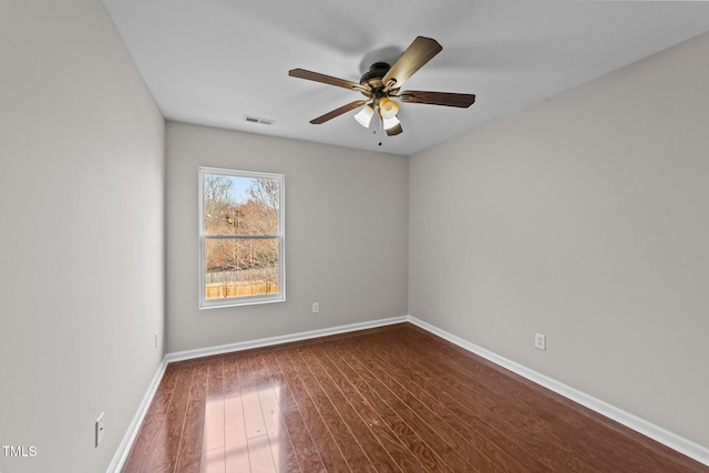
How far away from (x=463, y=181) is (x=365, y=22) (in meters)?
2.25

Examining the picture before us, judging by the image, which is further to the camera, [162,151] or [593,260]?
[162,151]

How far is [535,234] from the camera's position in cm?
271

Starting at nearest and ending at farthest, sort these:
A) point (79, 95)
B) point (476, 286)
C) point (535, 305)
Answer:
point (79, 95)
point (535, 305)
point (476, 286)

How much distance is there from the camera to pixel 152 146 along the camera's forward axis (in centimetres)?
250

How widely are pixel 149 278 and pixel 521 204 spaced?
3.37 metres

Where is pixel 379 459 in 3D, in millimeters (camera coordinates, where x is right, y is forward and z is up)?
(149, 1763, -1331)

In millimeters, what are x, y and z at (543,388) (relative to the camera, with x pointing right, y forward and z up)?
(1642, 2564, -1320)

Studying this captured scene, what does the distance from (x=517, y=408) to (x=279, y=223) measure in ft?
9.66

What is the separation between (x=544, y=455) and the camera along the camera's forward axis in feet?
5.90

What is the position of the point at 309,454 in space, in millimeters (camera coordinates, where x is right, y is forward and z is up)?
(-273, 1793, -1327)

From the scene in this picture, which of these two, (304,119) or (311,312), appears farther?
(311,312)

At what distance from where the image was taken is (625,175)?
2.10 m

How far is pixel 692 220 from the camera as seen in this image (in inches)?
71.1

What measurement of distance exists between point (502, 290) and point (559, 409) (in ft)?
3.53

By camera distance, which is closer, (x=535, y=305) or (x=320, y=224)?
(x=535, y=305)

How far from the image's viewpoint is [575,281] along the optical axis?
94.4 inches

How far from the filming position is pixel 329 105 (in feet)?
9.03

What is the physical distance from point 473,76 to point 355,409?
269 cm

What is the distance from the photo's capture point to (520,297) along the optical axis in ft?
9.30

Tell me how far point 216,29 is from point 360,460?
2684 mm

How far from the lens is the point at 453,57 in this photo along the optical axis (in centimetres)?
200

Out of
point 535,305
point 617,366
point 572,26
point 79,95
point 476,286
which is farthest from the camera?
point 476,286
